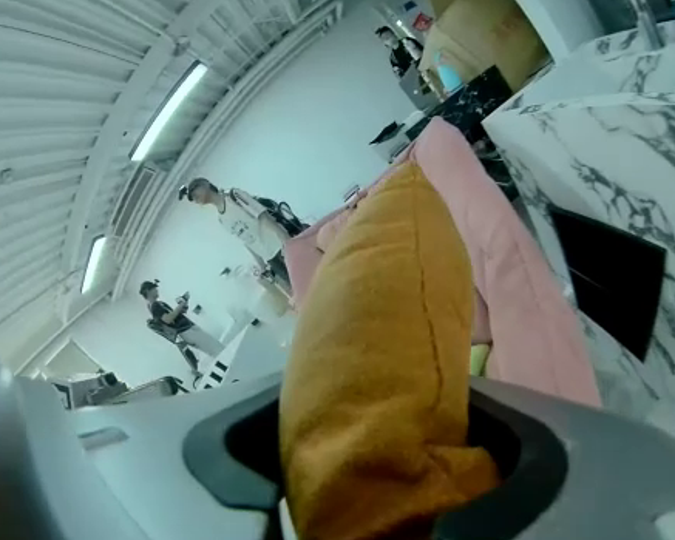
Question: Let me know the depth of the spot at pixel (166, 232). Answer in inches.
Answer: 138.3 in.

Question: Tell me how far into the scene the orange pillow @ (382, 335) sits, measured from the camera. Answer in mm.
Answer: About 75 mm.

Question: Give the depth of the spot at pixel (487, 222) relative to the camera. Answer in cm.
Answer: I'd say 35.4 cm.

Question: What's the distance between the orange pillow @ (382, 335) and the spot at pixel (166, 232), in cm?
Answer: About 453.6 cm.

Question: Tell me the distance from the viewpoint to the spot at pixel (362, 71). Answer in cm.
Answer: It's 254.6 cm away.

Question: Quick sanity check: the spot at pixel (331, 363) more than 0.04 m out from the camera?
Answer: yep

